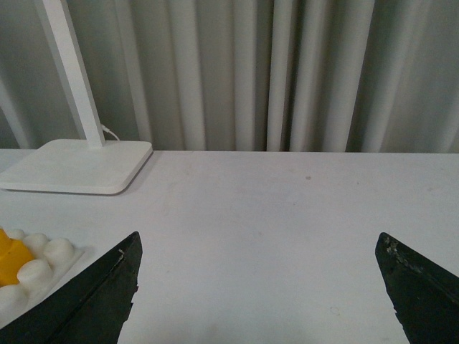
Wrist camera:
the move, not forward, that aims the claw at the yellow block? Give it in inches. Just the number. Count right and down as positive. -8.2, 5.0
Suppose you drive the end effector forward by 2 in. Would you still come up short of the yellow block? Return a boolean. true
